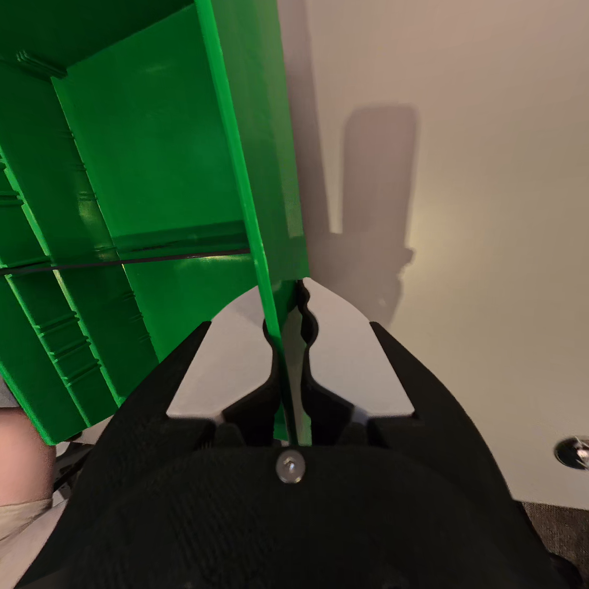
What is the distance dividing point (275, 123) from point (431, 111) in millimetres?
119

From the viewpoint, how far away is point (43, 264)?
0.180 metres

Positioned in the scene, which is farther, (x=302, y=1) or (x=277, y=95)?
(x=302, y=1)

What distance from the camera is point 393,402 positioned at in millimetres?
67

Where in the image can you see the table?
(446, 159)

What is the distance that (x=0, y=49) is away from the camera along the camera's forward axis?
149 millimetres

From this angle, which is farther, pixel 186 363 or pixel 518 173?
pixel 518 173

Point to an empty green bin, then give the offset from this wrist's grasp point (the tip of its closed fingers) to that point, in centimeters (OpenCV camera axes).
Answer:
[153, 143], offset (-9.9, -10.0, 3.0)

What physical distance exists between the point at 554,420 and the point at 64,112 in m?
0.451

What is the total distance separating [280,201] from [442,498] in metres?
0.107

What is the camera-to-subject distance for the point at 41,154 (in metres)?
0.175

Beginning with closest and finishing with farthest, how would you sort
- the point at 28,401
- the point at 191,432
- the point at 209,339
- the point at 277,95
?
the point at 191,432 < the point at 209,339 < the point at 277,95 < the point at 28,401

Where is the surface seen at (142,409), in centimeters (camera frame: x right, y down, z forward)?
(-4.0, 3.0, 6.5)

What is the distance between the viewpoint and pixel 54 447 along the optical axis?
0.482 meters

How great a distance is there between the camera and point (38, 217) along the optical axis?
0.572 ft

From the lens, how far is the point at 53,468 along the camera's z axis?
0.476 metres

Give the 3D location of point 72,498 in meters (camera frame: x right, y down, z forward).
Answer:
(-0.044, 0.041, 0.049)

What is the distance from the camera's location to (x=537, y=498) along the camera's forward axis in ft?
0.748

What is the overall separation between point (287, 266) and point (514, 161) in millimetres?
166
